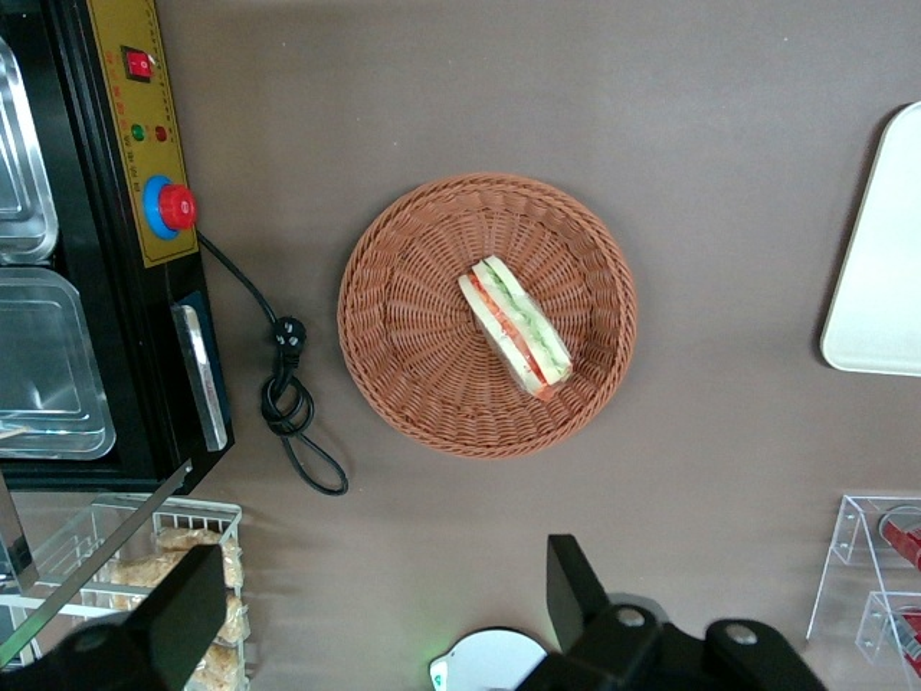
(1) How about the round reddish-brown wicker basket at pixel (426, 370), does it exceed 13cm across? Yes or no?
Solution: Yes.
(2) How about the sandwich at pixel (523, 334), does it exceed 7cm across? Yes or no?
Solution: No.
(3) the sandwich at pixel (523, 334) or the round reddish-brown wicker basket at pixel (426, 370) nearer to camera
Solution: sandwich
